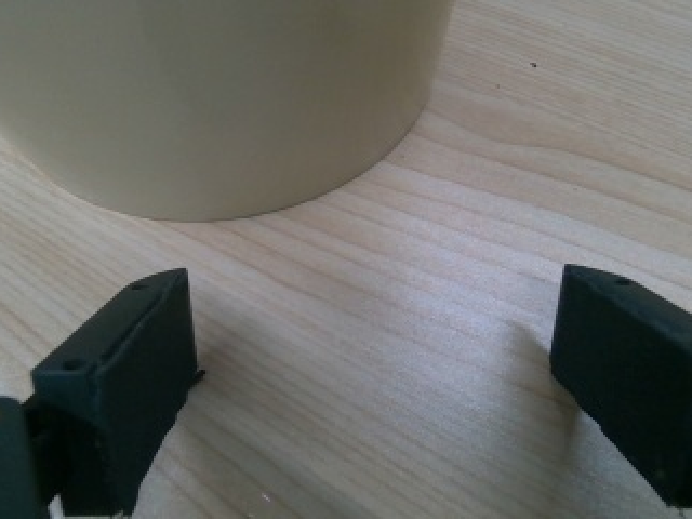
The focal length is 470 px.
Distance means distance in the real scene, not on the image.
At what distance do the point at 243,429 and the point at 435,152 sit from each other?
0.286 ft

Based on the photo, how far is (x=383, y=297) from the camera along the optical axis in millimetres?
110

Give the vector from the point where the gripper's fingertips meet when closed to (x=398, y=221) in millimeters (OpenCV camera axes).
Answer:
(7, -16, 8)

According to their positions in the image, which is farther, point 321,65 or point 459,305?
point 459,305

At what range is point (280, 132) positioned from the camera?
9.7cm

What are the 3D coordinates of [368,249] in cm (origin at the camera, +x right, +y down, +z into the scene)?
(0.6, -0.2, 11.6)

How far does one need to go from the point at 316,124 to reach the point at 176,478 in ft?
0.252

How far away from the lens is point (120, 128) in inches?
3.45

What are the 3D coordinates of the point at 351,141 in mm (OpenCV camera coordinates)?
(1, -28, 111)

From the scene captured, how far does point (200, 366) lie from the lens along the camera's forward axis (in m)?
0.101

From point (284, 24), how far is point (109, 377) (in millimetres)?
59

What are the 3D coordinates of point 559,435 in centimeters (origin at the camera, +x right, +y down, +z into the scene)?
(4.3, 3.6, 9.6)

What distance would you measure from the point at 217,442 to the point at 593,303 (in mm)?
74

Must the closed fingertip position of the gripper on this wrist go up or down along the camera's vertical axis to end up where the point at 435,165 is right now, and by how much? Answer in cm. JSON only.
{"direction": "up", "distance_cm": 3.2}

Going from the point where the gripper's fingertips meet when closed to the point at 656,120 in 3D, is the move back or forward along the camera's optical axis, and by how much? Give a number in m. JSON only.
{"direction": "forward", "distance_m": 0.027}

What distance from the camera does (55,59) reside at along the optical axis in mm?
74

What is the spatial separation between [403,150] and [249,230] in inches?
1.91

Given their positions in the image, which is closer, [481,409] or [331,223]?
[481,409]

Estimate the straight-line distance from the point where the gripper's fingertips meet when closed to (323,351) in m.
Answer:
0.020

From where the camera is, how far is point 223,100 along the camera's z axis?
85 mm

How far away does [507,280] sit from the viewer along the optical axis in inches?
4.44

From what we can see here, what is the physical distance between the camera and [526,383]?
101 millimetres

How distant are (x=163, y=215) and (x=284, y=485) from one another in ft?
0.227

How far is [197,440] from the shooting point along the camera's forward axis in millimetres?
93

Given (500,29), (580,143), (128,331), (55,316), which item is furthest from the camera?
(500,29)

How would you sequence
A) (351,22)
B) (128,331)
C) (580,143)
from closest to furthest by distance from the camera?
(128,331)
(351,22)
(580,143)
